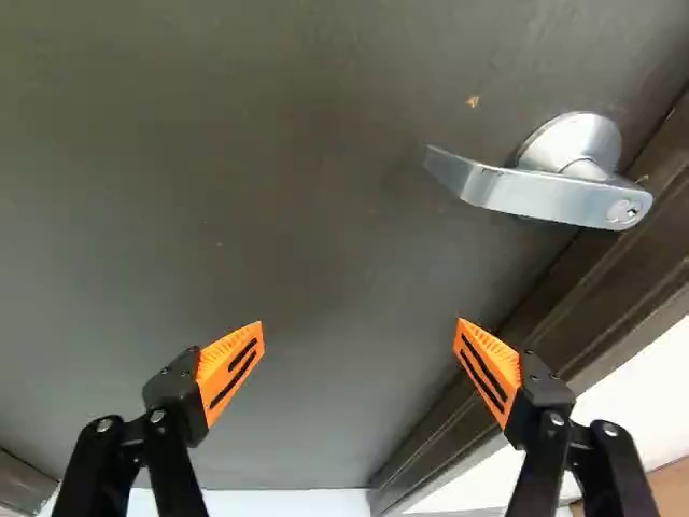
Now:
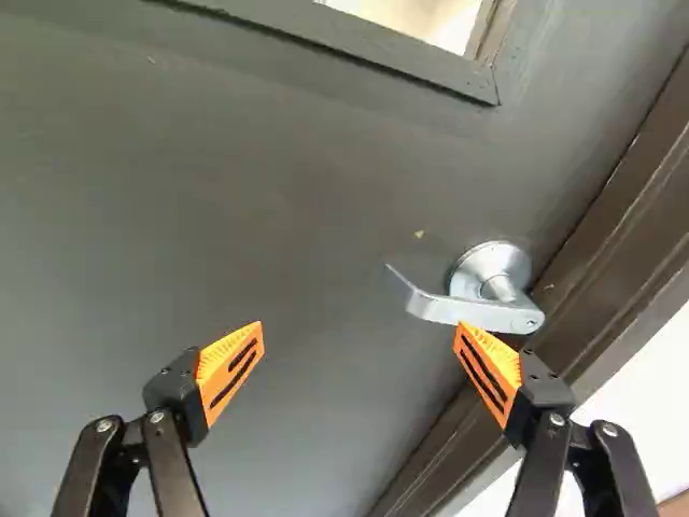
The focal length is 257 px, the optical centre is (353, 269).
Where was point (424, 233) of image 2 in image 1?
[479, 100]
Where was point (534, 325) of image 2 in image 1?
[635, 216]
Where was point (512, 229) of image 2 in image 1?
[599, 96]
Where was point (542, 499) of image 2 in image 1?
on the gripper
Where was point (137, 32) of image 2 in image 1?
out of view
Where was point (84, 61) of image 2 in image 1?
out of view
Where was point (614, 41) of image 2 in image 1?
out of view
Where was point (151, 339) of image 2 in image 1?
[150, 264]
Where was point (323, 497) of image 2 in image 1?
[351, 435]
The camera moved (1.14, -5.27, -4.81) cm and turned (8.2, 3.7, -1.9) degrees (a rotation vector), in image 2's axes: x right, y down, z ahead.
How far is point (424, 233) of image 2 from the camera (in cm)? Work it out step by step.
In image 1: (479, 100)
Lens distortion: small
Corrected for the turn = (479, 100) rotated by (-8.2, -3.7, 1.9) degrees = (455, 156)
Shift in y = 156 - 233 = -77 px
Pixels from centre = 156 - 269 = -113 px
Depth = (focal length * move down - pixels from centre * move ahead) / shift = (257 * (-5.27) - (-113) * (-4.81)) / (-77) = (-1354.39 - 543.53) / (-77) = -1897.92 / (-77) = 24.6 cm
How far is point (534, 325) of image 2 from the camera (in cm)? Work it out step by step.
In image 1: (635, 216)
Lens distortion: too large to triangulate
Estimated depth ≈ 21.8 cm
